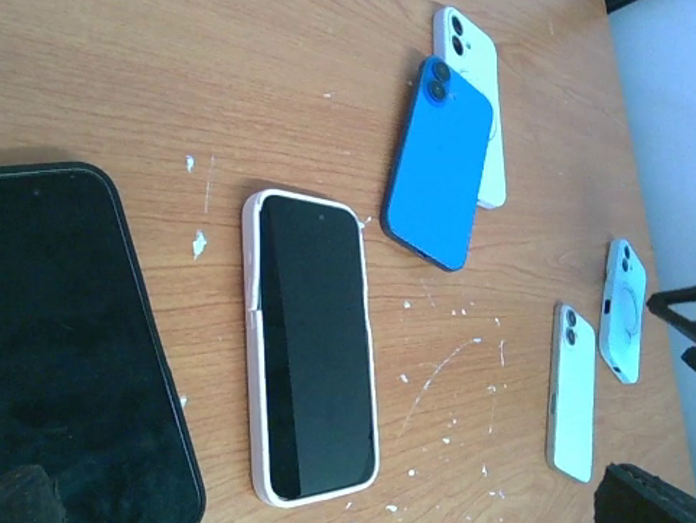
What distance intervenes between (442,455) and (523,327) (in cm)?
15.3

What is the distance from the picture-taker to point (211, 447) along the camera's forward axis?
0.785 ft

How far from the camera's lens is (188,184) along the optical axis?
25.8cm

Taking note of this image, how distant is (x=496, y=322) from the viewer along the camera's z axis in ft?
1.426

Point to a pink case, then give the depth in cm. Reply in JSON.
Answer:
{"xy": [309, 343], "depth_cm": 27.7}

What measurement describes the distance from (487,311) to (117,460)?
29.9 centimetres

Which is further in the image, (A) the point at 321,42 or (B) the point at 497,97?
(B) the point at 497,97

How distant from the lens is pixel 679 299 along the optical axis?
1.652 ft

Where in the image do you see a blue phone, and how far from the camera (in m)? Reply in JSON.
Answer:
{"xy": [441, 162], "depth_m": 0.388}

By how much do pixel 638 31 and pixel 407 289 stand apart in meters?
0.675

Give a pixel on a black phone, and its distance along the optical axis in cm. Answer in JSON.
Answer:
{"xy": [39, 377], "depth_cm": 18.4}

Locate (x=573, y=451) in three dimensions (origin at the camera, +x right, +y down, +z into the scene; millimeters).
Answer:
(190, 160, 474)

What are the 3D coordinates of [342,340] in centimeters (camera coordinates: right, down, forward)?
(-0.3, 4.1, 29.4)

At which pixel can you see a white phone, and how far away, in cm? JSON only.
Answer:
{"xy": [474, 48], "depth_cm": 46.5}

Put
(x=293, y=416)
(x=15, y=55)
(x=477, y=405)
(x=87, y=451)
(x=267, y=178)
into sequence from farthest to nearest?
1. (x=477, y=405)
2. (x=267, y=178)
3. (x=293, y=416)
4. (x=15, y=55)
5. (x=87, y=451)

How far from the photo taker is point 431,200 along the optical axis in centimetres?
37.5

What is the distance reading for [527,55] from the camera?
0.573 meters

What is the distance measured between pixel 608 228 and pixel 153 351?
1.893ft

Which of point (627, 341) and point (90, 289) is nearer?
point (90, 289)

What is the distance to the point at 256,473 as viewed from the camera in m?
0.247

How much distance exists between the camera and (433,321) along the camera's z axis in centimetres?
37.7
